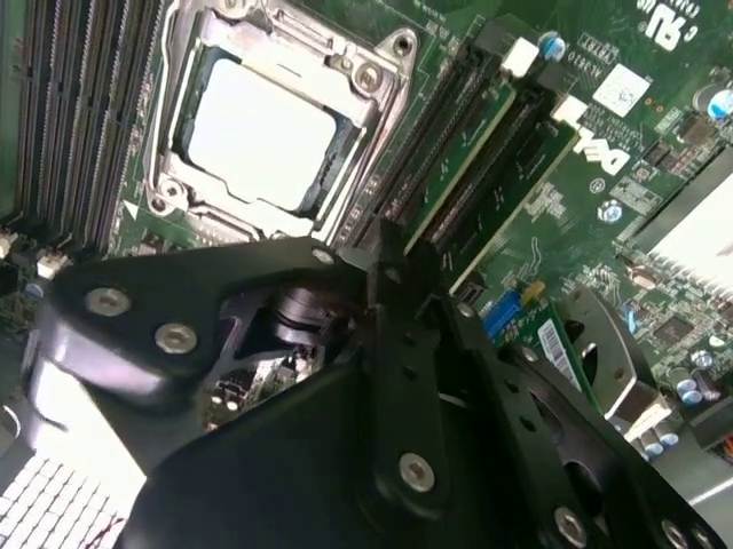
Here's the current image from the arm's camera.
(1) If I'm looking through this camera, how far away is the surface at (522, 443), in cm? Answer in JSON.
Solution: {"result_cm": 7.9}
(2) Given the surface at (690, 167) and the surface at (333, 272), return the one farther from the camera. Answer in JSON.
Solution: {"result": "surface at (690, 167)"}
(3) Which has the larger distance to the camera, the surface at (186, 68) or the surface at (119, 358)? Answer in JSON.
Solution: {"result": "surface at (186, 68)"}
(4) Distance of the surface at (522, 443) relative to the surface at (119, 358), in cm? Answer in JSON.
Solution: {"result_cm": 6.7}
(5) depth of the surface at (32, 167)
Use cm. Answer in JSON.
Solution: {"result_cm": 17.3}
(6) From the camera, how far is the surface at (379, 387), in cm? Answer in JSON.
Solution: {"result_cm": 7.9}
